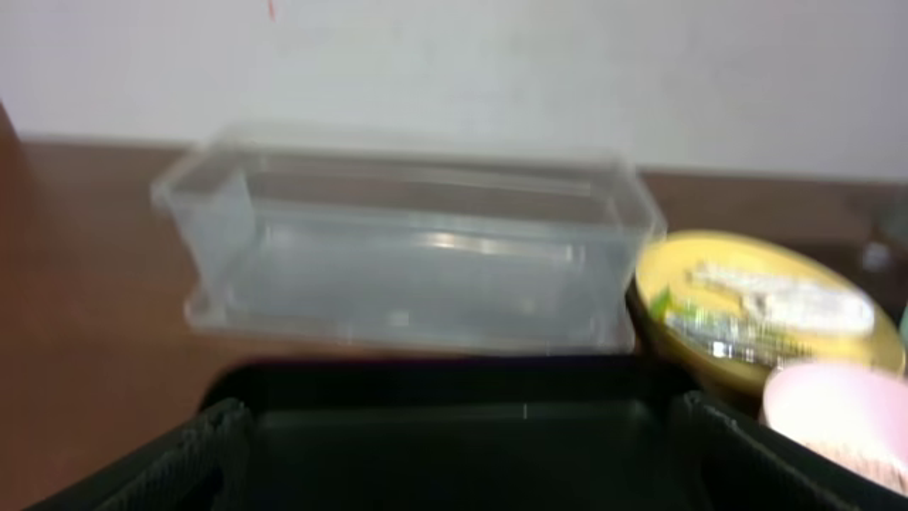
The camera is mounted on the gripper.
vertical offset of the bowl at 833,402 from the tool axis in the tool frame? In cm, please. 12.1 down
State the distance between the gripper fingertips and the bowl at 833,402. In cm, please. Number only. 28.3
